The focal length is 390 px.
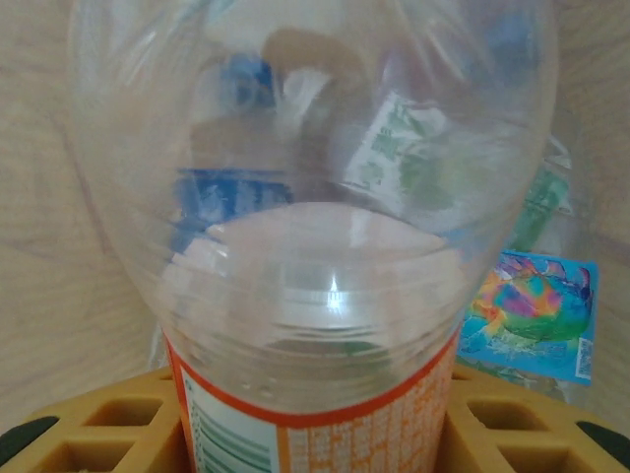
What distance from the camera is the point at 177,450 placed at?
0.064 m

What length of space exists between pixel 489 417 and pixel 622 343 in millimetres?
197

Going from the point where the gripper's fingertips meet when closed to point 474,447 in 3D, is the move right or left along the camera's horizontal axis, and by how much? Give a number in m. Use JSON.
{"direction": "right", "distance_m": 0.023}

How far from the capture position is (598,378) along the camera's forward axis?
0.216 metres

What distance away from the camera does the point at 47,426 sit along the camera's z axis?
0.062m

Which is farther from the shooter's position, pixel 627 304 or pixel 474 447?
pixel 627 304

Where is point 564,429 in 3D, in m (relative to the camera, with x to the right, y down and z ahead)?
(0.040, 0.031, 0.061)

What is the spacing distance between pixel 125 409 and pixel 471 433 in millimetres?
61

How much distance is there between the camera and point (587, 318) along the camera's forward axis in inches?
4.92

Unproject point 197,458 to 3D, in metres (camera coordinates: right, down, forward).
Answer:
(-0.019, 0.036, 0.062)

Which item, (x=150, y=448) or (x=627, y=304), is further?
(x=627, y=304)

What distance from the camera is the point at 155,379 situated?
0.077 m

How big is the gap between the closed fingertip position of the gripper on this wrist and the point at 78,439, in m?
0.051

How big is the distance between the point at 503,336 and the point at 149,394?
0.356 ft

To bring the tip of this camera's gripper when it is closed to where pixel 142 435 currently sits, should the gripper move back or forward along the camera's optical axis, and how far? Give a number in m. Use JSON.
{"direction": "back", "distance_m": 0.034}

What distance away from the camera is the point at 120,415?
72 mm

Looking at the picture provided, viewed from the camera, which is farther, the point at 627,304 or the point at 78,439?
the point at 627,304

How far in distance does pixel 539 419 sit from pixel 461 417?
13 mm

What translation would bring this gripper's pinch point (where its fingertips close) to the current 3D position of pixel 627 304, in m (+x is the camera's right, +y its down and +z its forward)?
(0.162, 0.002, 0.104)

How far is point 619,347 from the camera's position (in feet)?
0.694

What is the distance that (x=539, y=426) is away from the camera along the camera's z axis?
2.52 inches

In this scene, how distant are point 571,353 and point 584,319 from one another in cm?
1.2

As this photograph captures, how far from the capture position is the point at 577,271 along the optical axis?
12.8 cm

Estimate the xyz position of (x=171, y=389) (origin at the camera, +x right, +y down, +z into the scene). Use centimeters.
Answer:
(-2.7, 3.0, 7.4)
